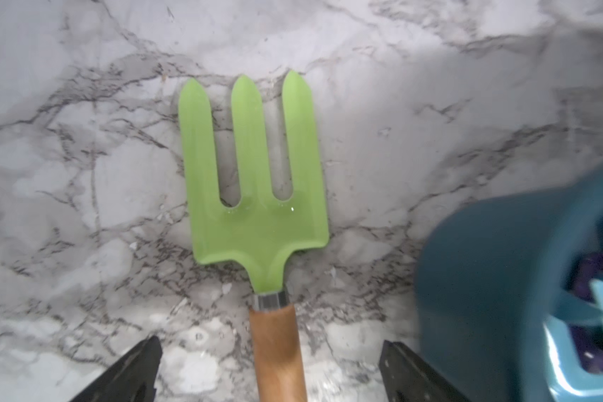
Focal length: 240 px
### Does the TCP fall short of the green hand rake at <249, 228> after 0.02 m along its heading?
yes

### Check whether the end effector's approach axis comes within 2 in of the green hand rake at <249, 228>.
yes

